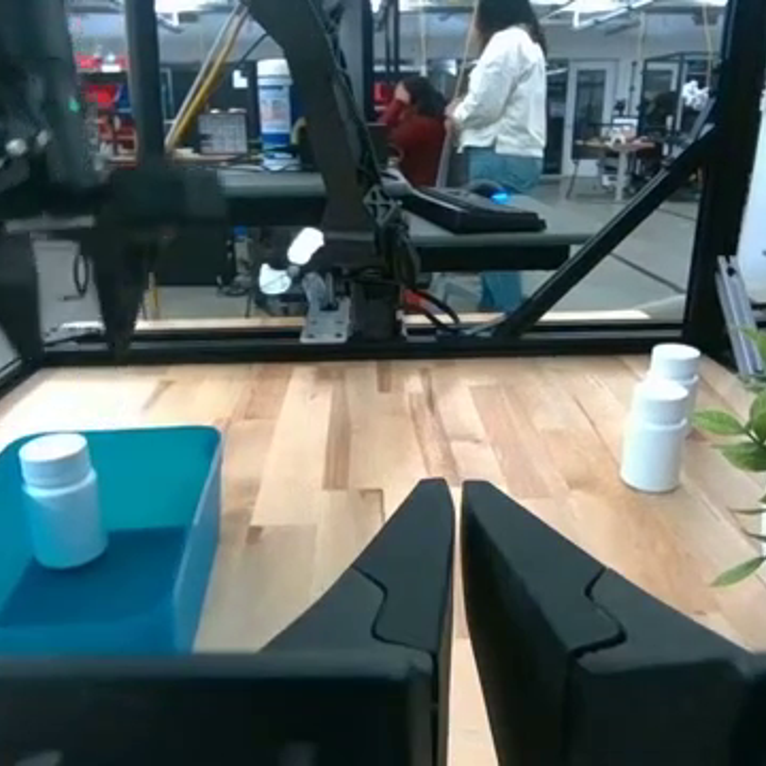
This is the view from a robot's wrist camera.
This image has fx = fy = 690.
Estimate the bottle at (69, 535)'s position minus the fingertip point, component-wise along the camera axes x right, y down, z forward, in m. (-0.199, 0.065, 0.291)
